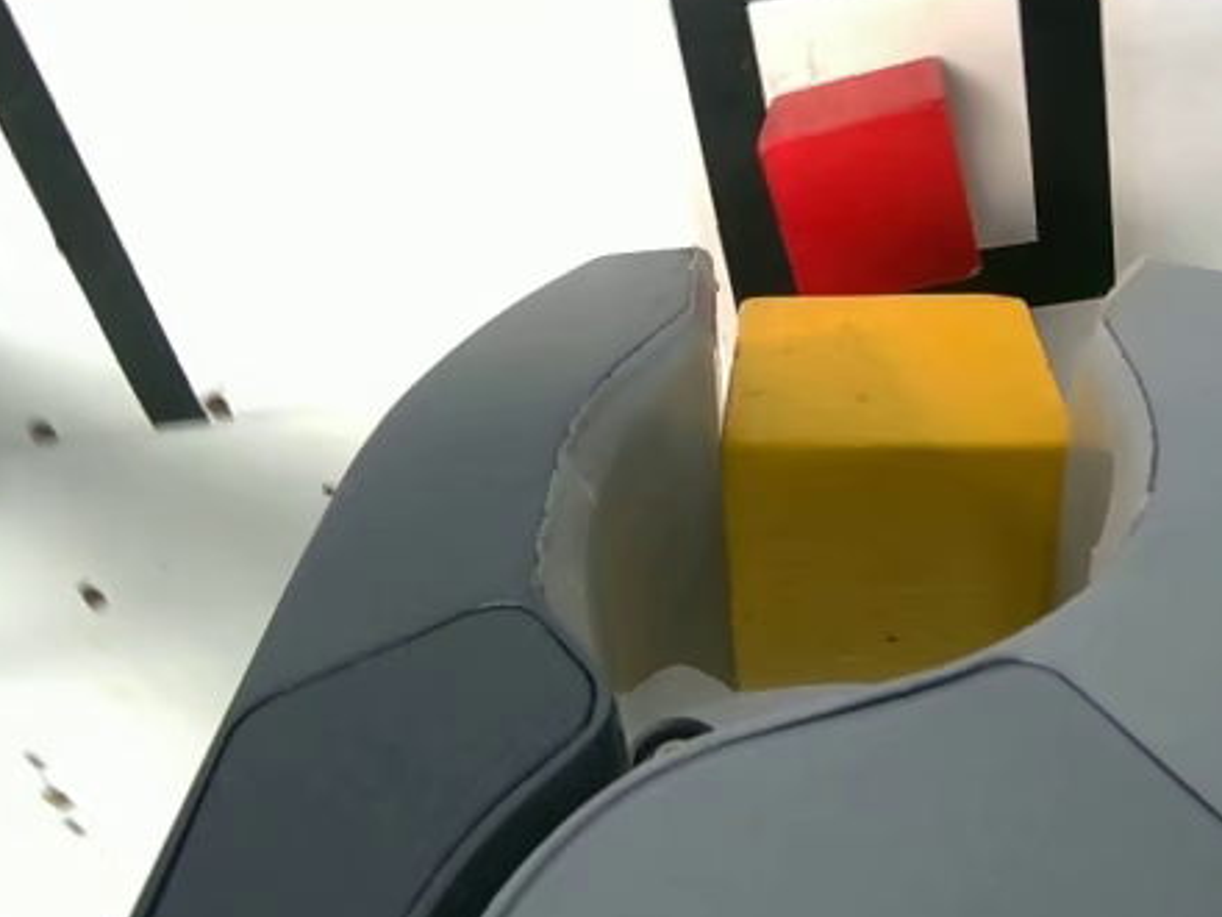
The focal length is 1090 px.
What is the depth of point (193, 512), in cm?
34.9
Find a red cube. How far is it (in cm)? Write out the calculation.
Pixel: (862, 165)
Edge pixels: (774, 203), (959, 166)
Span in pixels = sqrt((959 - 774)^2 + (203 - 166)^2) = 189 px
Real span ≈ 4.0 cm
Distance from the camera = focal length * real span / span in pixels = 1090 * 4.0 / 189 = 23.1 cm
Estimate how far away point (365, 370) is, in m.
0.32
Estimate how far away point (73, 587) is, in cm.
37.2
